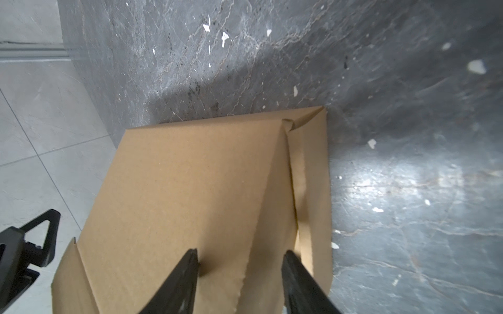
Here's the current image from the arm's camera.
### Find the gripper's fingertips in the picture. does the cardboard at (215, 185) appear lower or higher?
higher

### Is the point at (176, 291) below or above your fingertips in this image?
below

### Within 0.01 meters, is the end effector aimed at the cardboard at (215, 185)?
no

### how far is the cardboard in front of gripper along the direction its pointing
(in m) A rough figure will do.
0.03 meters

